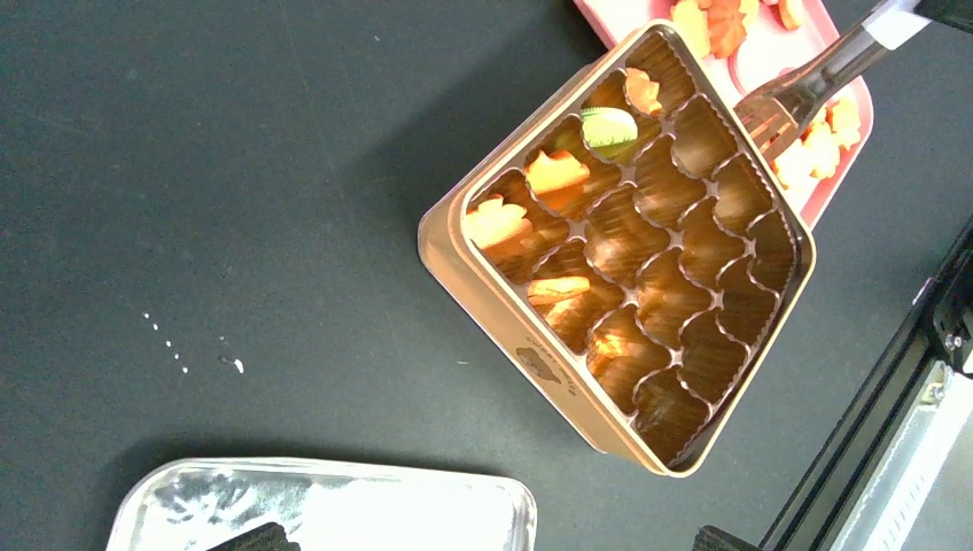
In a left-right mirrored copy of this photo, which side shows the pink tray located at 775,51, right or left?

left

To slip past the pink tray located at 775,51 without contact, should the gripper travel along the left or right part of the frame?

left

